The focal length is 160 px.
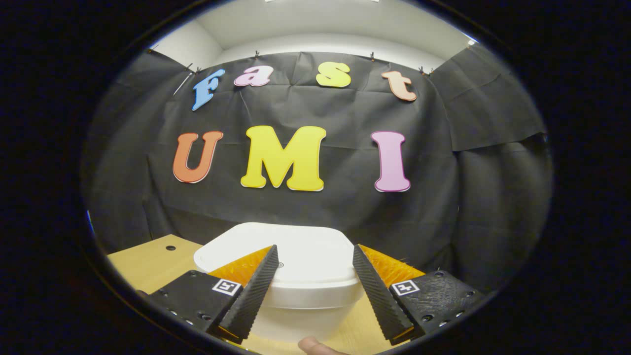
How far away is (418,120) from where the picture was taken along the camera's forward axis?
604 millimetres

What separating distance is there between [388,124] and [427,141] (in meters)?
0.23

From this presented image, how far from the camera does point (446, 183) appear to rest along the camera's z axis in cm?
58.5

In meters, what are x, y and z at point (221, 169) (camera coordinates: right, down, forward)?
(-0.423, -0.064, 0.600)

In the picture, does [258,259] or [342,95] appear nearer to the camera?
[258,259]

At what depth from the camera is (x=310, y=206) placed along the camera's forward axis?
0.60 meters

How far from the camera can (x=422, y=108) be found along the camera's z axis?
606 mm

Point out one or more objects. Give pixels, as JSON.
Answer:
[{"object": "flat white lid", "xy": [305, 246]}]

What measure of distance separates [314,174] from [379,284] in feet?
1.81

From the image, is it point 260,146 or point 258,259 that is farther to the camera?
point 260,146

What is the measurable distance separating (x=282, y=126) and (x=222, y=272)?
0.65 m

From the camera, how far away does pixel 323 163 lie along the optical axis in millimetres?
619

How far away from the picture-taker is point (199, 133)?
23.57 inches

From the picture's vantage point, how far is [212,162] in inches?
23.50

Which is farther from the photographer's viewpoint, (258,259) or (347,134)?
(347,134)

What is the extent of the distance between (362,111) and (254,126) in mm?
500

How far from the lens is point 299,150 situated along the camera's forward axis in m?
0.61

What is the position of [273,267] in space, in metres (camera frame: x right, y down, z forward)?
(-0.043, 0.094, 0.129)
